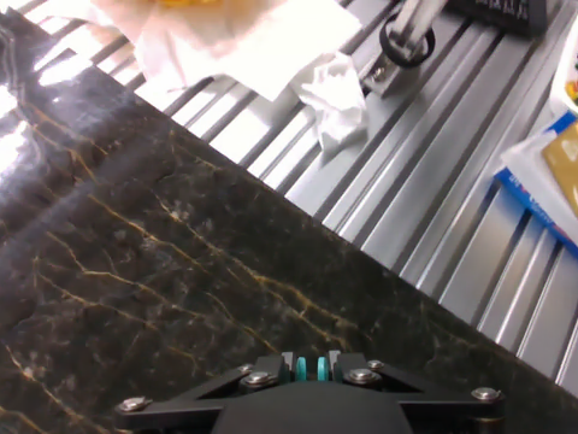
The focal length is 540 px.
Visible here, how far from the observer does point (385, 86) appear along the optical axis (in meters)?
0.54

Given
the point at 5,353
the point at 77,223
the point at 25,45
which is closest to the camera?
the point at 5,353

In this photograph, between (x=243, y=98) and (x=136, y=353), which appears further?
(x=243, y=98)

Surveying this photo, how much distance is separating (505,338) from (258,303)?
0.21m

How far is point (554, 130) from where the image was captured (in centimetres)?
51.0

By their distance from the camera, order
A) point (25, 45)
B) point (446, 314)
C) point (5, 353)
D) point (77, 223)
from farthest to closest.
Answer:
point (25, 45), point (446, 314), point (77, 223), point (5, 353)

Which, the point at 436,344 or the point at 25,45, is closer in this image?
the point at 436,344

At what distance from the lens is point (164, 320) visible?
397 millimetres

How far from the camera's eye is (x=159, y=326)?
39.4 cm

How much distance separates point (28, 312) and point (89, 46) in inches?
9.45

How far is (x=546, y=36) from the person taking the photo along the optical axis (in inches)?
25.39

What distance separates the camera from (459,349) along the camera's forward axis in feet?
1.43

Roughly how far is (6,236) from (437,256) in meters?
0.34

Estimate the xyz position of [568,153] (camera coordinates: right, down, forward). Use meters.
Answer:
(0.245, -0.055, 0.464)

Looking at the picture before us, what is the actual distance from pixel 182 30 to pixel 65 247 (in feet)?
0.75

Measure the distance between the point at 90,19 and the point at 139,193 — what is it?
0.18 metres

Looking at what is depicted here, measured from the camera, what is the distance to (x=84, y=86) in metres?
0.47

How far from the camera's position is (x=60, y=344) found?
0.38 metres

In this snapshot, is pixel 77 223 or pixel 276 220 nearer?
pixel 77 223

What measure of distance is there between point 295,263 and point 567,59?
39.6 centimetres

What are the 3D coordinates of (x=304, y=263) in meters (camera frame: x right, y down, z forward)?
(0.012, 0.038, 0.439)

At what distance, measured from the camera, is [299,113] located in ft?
1.67

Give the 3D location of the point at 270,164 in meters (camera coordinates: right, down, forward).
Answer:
(-0.016, -0.046, 0.476)
